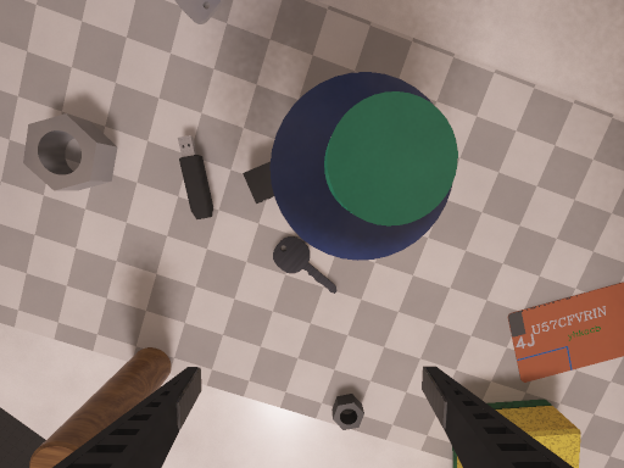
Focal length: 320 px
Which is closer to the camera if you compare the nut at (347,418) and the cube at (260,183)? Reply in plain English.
The cube is closest.
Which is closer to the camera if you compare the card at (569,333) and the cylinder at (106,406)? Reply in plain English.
The cylinder is closest.
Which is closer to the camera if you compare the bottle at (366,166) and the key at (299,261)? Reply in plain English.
The bottle is closest.
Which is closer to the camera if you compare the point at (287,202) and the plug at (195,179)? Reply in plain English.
The point at (287,202) is closest.
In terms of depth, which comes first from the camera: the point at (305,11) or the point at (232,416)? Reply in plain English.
It looks like the point at (305,11) is nearer.
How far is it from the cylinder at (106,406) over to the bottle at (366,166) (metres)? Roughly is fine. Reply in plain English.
Looks like 0.18 meters.
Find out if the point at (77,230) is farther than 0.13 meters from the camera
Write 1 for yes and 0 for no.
1
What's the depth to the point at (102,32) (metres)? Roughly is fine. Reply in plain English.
It's roughly 0.19 meters from the lens.
